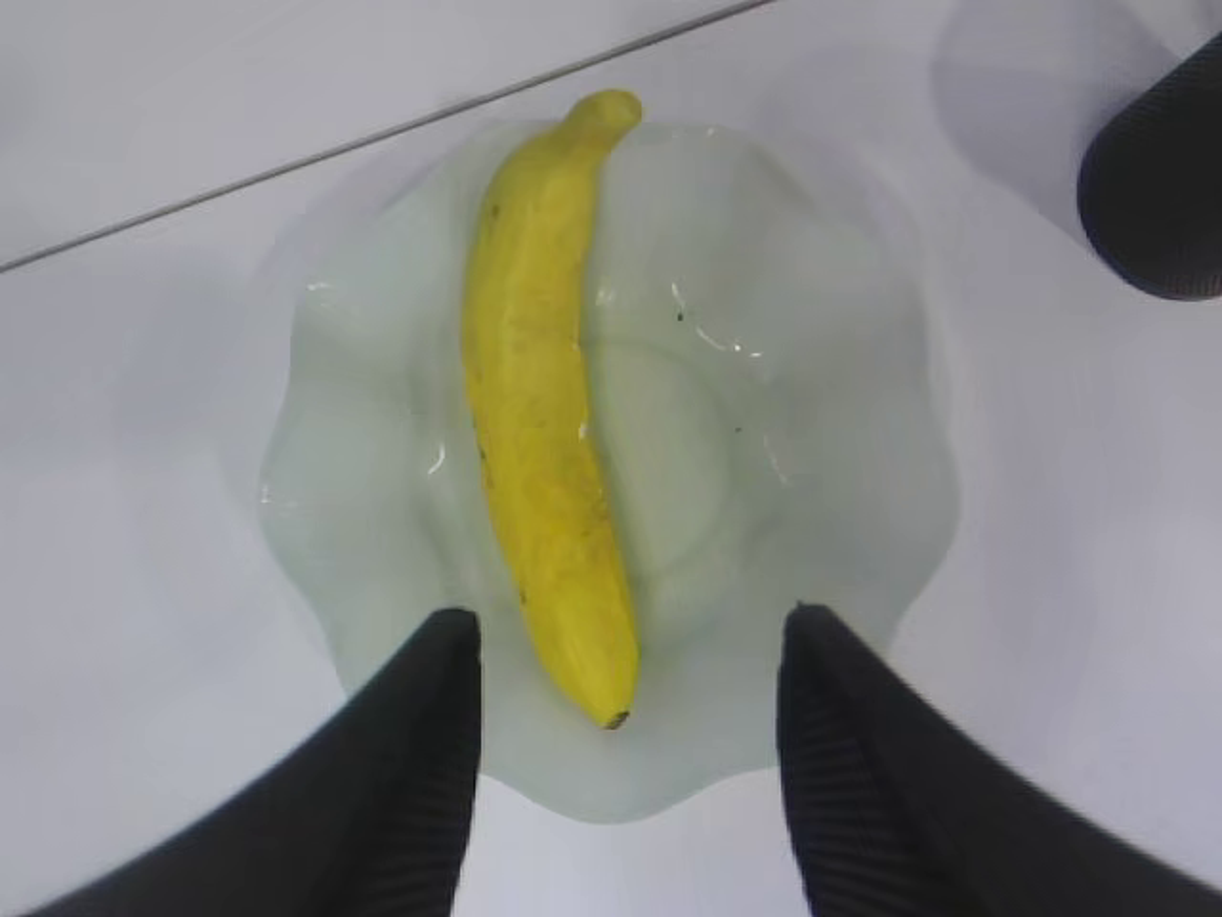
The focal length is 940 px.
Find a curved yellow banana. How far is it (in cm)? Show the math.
Location: (524, 363)
Edge pixels: (550, 675), (552, 128)
Size in the image = sqrt((552 - 550)^2 + (675 - 128)^2) = 547 px
Physical size ≈ 17.1 cm
Distance from the camera = focal length * physical size / size in the image = 940 * 17.1 / 547 = 29.4 cm
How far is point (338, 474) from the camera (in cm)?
30.5
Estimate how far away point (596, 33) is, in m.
0.356
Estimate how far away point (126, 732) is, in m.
0.337
